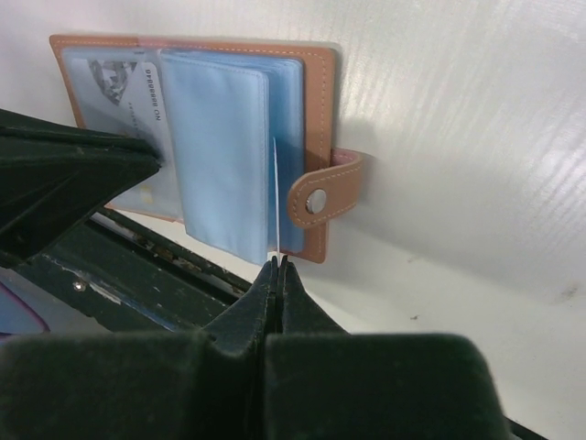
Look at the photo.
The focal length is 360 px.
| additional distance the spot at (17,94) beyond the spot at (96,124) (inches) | 1.3 |
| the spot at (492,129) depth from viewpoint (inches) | 5.0 |
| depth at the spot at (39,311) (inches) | 15.9 |
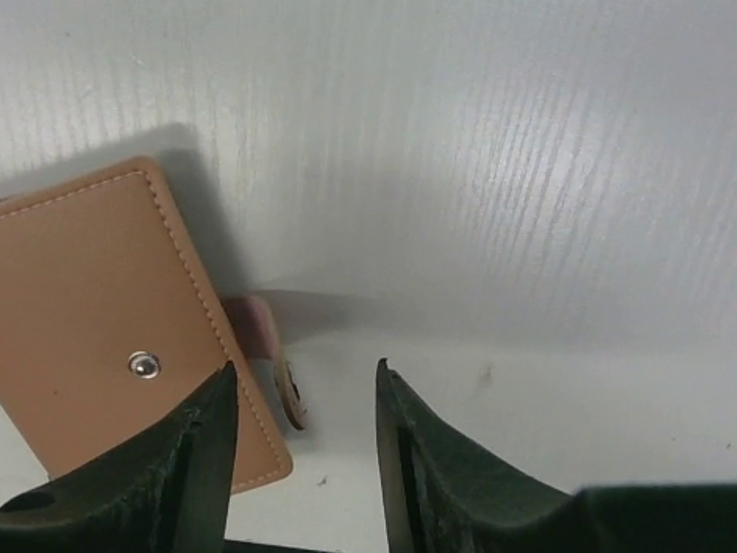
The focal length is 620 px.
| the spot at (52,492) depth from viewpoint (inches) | 3.0 |
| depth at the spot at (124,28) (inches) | 5.6 |
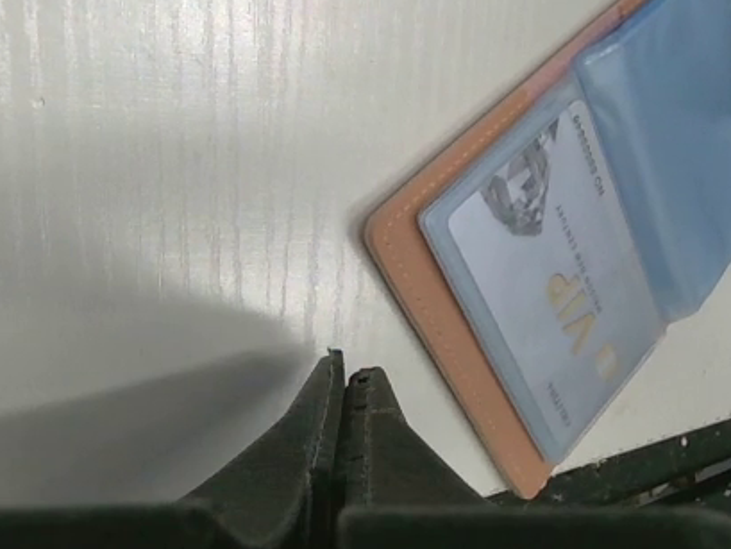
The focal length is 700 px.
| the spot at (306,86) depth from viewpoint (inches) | 5.8 |
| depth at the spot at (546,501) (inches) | 8.7 |
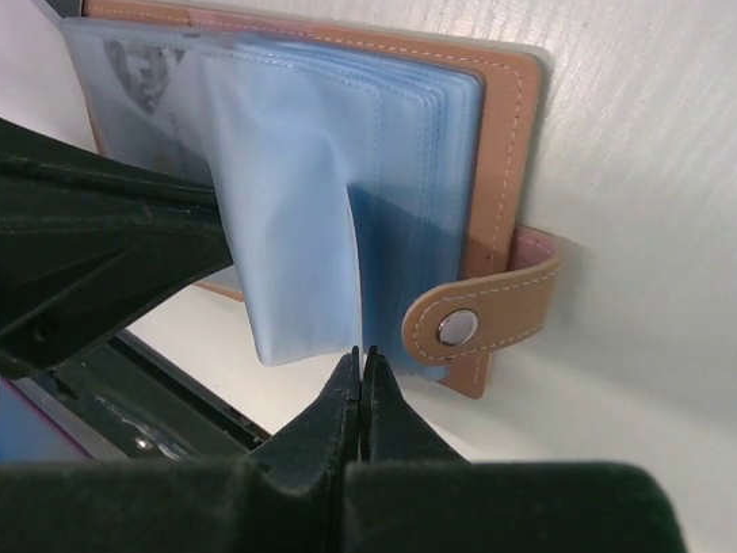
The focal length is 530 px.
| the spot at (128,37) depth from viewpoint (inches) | 6.1 |
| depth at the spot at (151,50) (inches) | 6.1 |
